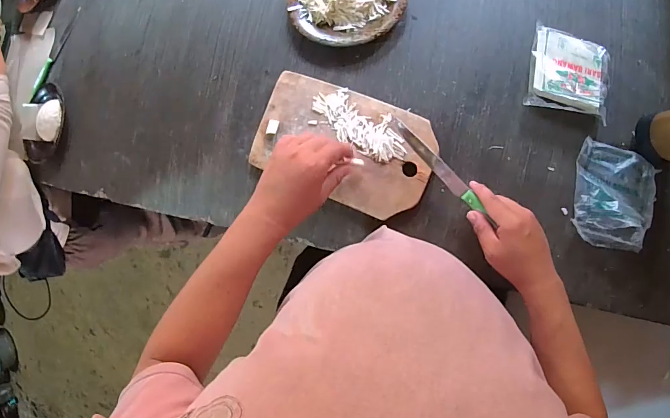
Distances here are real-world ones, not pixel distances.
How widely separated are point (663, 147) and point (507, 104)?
0.248 m

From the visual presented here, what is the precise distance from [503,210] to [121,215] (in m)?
0.994

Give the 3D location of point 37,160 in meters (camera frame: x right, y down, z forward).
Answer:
(-0.741, -0.143, 0.800)

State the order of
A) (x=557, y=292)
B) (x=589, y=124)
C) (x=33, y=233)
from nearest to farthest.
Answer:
1. (x=557, y=292)
2. (x=589, y=124)
3. (x=33, y=233)

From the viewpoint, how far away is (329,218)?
24.39 inches

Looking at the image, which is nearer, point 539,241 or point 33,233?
point 539,241

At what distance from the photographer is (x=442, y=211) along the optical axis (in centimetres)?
58.1

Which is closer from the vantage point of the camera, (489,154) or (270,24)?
(489,154)

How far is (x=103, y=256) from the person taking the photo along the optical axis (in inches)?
40.38

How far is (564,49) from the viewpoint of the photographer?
48.9cm

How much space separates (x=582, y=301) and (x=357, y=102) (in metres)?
0.461

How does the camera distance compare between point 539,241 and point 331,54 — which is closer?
point 539,241

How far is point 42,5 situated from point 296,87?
0.884m

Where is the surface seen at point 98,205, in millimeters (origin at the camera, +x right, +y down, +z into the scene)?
(-640, -21, 958)

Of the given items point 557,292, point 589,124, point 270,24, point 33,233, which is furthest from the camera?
point 33,233

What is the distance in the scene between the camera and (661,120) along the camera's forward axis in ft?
1.352

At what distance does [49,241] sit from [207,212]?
0.553 meters

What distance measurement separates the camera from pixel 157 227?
1.295m

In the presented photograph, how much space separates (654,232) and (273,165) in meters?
0.592

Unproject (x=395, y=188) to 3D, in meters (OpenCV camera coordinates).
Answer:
(0.088, -0.030, 0.580)

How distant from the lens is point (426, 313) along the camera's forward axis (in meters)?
0.341

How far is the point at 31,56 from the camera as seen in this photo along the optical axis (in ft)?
2.697

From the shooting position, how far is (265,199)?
0.482 m
